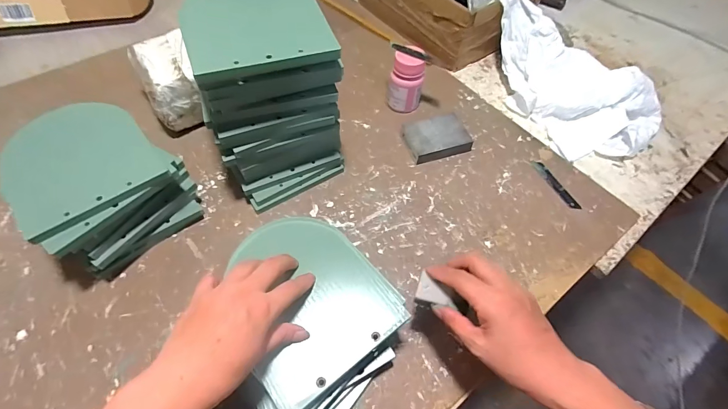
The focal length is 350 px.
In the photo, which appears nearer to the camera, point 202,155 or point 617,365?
point 202,155

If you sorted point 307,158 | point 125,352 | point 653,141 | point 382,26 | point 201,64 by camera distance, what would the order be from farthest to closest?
point 382,26
point 653,141
point 307,158
point 125,352
point 201,64

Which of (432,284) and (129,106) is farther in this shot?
(129,106)

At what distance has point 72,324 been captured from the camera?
41.9cm

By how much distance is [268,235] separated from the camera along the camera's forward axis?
1.283ft

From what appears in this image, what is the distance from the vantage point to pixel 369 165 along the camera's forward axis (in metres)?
0.56

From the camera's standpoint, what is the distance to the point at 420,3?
701 millimetres

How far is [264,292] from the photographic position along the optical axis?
30.1cm

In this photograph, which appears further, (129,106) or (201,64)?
(129,106)

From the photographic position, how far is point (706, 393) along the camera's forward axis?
1.22 meters

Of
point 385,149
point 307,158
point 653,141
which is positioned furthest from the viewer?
point 653,141

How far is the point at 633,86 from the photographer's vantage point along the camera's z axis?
61.9 centimetres

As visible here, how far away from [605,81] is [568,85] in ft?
0.21

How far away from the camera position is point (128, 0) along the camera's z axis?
2.307 feet

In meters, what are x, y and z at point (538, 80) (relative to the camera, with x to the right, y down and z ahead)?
(0.331, -0.235, 0.667)

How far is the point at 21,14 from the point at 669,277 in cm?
208.6

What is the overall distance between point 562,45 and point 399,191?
440 mm

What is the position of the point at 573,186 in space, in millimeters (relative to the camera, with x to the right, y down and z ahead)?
(334, -29, 559)

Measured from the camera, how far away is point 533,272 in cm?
47.8

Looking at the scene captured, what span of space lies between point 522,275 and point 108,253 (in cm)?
52.3

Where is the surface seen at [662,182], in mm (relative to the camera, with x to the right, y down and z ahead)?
(508, -37, 597)

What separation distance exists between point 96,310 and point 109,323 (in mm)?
27

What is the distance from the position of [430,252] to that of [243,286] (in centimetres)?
27.0
